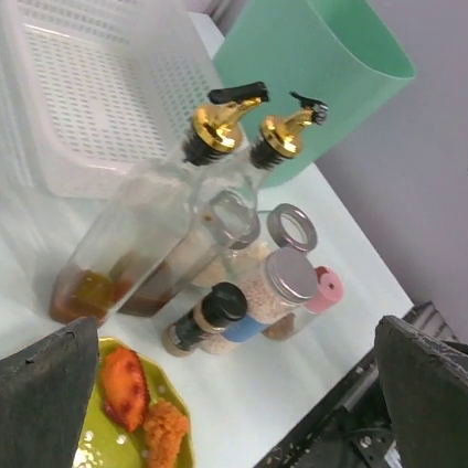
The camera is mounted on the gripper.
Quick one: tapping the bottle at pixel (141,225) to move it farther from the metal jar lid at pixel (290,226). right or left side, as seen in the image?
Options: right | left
right
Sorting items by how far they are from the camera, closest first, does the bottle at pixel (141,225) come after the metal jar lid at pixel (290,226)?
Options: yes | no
no
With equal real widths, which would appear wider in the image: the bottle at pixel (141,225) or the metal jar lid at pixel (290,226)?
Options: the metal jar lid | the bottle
the bottle
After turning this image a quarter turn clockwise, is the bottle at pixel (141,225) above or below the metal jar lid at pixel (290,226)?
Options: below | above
above
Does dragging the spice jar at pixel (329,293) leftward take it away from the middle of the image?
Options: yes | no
no
